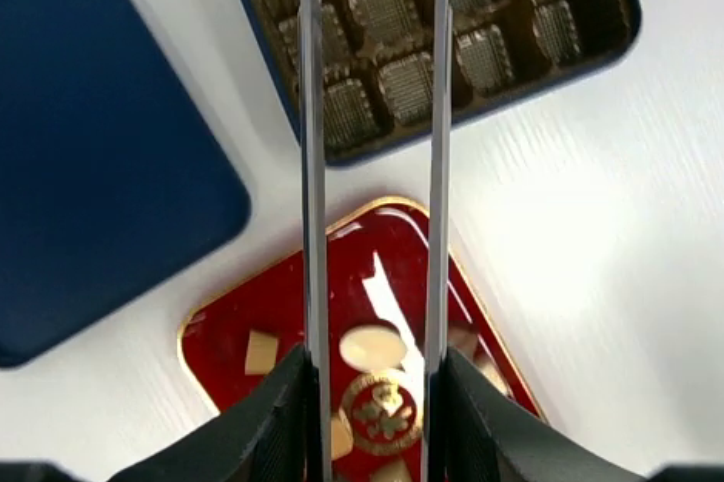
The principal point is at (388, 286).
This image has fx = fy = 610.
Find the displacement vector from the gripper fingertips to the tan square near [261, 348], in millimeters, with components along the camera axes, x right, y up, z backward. -70, -18, -201
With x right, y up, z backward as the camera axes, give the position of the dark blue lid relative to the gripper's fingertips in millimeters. -181, 81, -192
